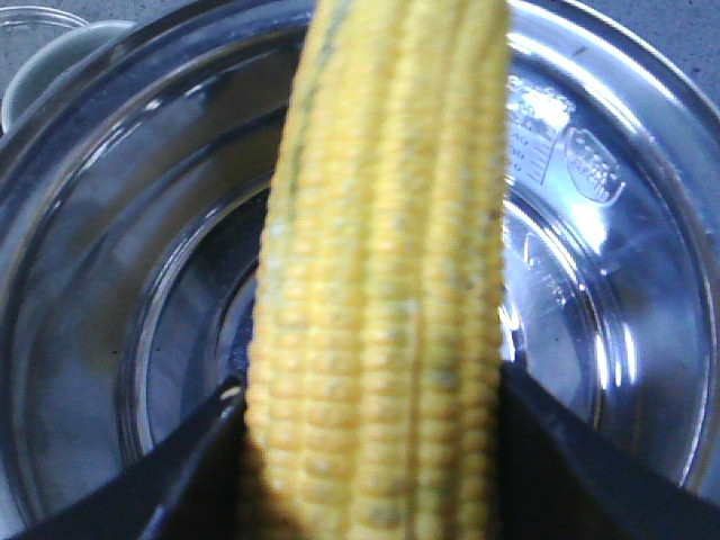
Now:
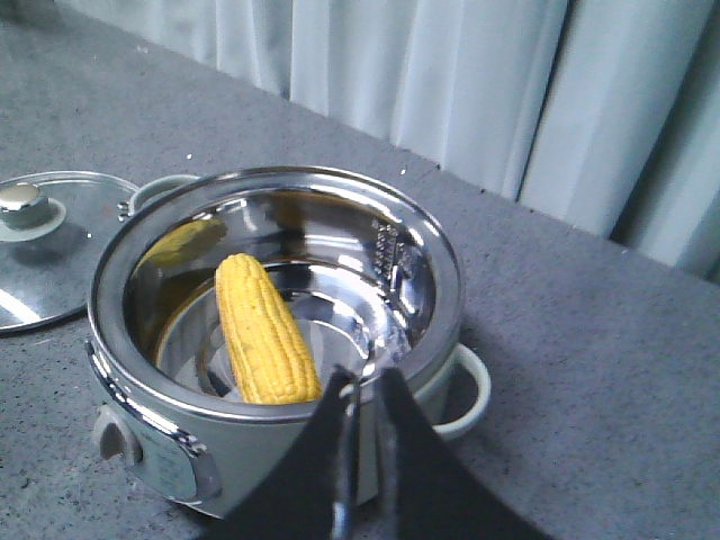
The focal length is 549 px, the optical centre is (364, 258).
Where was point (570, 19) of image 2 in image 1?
out of view
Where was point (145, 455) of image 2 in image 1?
out of view
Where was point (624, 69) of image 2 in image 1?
out of view
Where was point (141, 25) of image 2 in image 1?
out of view
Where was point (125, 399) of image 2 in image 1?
out of view
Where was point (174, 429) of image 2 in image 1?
out of view
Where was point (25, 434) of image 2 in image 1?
out of view
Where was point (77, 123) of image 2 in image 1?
out of view
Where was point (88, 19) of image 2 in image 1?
out of view
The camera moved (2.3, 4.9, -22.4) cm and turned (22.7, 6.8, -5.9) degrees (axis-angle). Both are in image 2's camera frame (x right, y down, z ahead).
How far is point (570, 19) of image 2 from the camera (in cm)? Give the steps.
Same point in image 1: out of view, so can't triangulate
Depth ≈ 55.1 cm
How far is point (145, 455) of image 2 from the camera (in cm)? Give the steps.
Same point in image 1: out of view, so can't triangulate
Depth ≈ 31.0 cm
